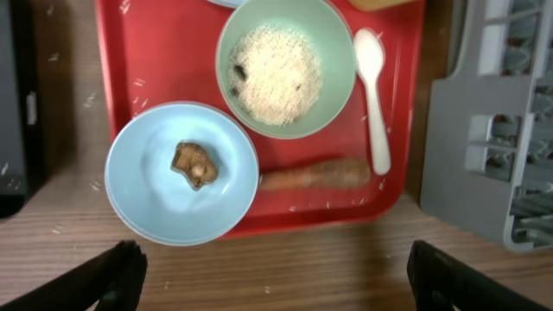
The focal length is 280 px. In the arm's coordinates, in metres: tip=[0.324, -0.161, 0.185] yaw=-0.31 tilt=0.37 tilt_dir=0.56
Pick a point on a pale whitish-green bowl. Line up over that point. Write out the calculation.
Pale whitish-green bowl: at (308, 15)
Spot straight below the gripper: (229, 159)
Gap right in the image ≈ 0.066 m
Gap up in the image ≈ 0.127 m
Image right, in the arm's axes = (cos(yaw), sin(yaw)) = (cos(-0.31), sin(-0.31)) = (0.952, -0.305)
Image up, in the arm's axes = (-sin(yaw), cos(yaw)) = (0.305, 0.952)
Move = gap right * image right + gap up * image up = 0.066 * (0.952, -0.305) + 0.127 * (0.305, 0.952) = (0.102, 0.101) m
Target = tip + move = (0.324, -0.161) + (0.102, 0.101) = (0.426, -0.060) m
Length of the move = sqrt(0.102^2 + 0.101^2) = 0.144 m
Lined up before moving (within 0.02 m)? 0.144 >= 0.02, so no
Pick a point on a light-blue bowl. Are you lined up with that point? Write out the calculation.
Light-blue bowl: at (179, 216)
Spot straight below the gripper: (229, 159)
Gap right in the image ≈ -0.047 m
Gap up in the image ≈ -0.052 m
Image right, in the arm's axes = (cos(yaw), sin(yaw)) = (cos(-0.31), sin(-0.31)) = (0.952, -0.305)
Image up, in the arm's axes = (-sin(yaw), cos(yaw)) = (0.305, 0.952)
Move = gap right * image right + gap up * image up = -0.047 * (0.952, -0.305) + (-0.052) * (0.305, 0.952) = (-0.061, -0.035) m
Target = tip + move = (0.324, -0.161) + (-0.061, -0.035) = (0.263, -0.196) m
Length of the move = sqrt((-0.061)^2 + (-0.035)^2) = 0.070 m
Lined up (within 0.02 m)? 0.070 >= 0.02, so no
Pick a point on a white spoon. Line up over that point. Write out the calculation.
White spoon: at (369, 48)
Spot straight below the gripper: (229, 159)
Gap right in the image ≈ 0.143 m
Gap up in the image ≈ 0.110 m
Image right, in the arm's axes = (cos(yaw), sin(yaw)) = (cos(-0.31), sin(-0.31)) = (0.952, -0.305)
Image up, in the arm's axes = (-sin(yaw), cos(yaw)) = (0.305, 0.952)
Move = gap right * image right + gap up * image up = 0.143 * (0.952, -0.305) + 0.110 * (0.305, 0.952) = (0.170, 0.061) m
Target = tip + move = (0.324, -0.161) + (0.170, 0.061) = (0.494, -0.100) m
Length of the move = sqrt(0.170^2 + 0.061^2) = 0.181 m
Lined up before moving (within 0.02 m)? 0.181 >= 0.02, so no
